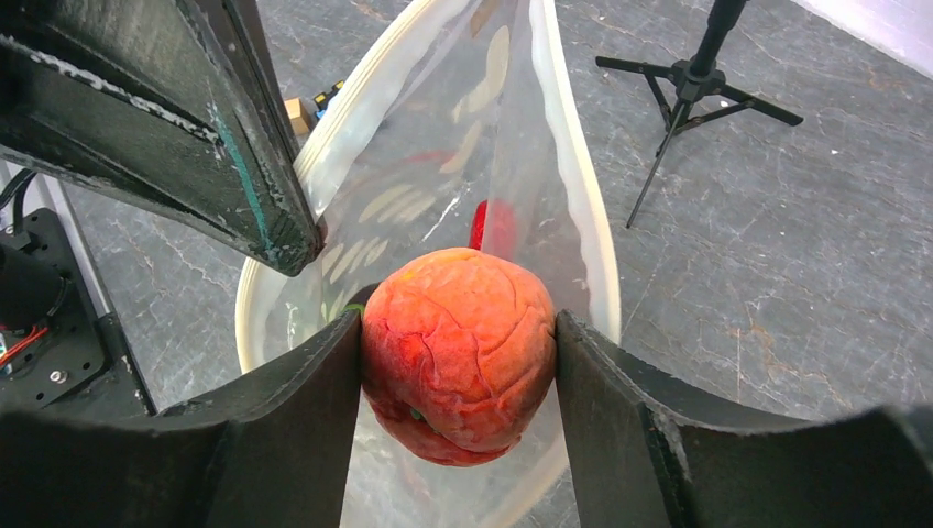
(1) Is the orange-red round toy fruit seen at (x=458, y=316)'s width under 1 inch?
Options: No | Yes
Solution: No
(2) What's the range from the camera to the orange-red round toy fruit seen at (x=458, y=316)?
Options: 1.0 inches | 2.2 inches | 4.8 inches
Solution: 4.8 inches
